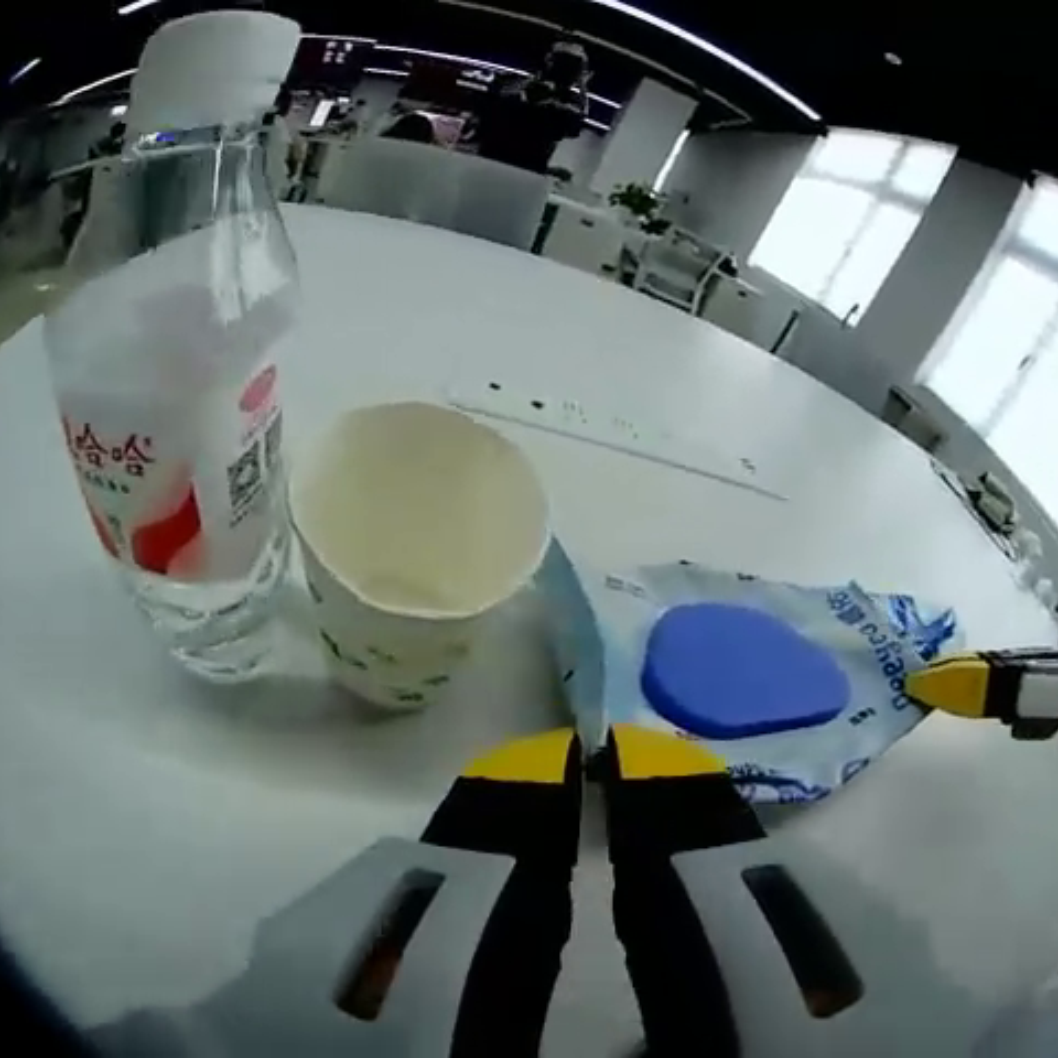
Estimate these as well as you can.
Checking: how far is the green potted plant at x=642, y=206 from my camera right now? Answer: ~2874 mm.
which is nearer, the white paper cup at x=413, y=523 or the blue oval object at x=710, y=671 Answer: The white paper cup.
